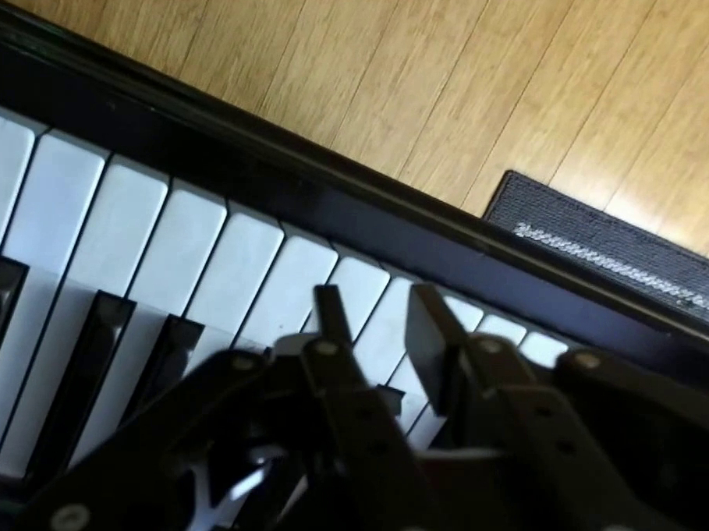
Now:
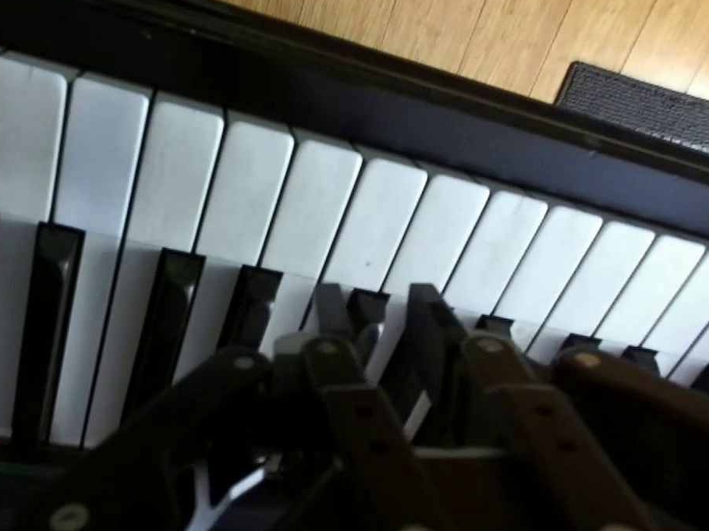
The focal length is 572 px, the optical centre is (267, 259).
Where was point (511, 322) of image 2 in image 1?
[403, 394]
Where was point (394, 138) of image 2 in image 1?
[316, 221]
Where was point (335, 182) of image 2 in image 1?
[259, 251]
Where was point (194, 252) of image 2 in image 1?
[126, 297]
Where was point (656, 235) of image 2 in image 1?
[527, 330]
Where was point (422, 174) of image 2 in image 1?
[334, 254]
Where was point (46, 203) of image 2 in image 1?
out of view
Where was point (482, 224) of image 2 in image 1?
[382, 303]
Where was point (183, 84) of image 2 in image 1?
[138, 151]
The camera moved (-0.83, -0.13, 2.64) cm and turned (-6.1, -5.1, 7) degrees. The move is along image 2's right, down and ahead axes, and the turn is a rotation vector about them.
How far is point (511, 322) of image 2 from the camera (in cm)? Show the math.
Match in image 1: (403, 394)
Lens distortion: small
With the camera's turn undone = (403, 394) rotated by (6.1, 5.1, -7) degrees = (467, 313)
Shift in x = 467 - 511 = -44 px
Pixels from centre = 467 - 267 = 200 px
Depth = (focal length * move right - pixels from centre * move ahead) / shift = (572 * (-0.83) - 200 * 2.64) / (-44) = (-474.76 - 528) / (-44) = -1002.76 / (-44) = 22.8 cm
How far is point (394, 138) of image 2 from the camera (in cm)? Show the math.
Match in image 1: (316, 221)
Lens distortion: small
With the camera's turn undone = (316, 221) rotated by (6.1, 5.1, -7) degrees = (360, 149)
Shift in x = 360 - 394 = -34 px
Pixels from centre = 360 - 267 = 93 px
Depth = (focal length * move right - pixels from centre * move ahead) / shift = (572 * (-0.83) - 93 * 2.64) / (-34) = (-474.76 - 245.52) / (-34) = -720.28 / (-34) = 21.2 cm
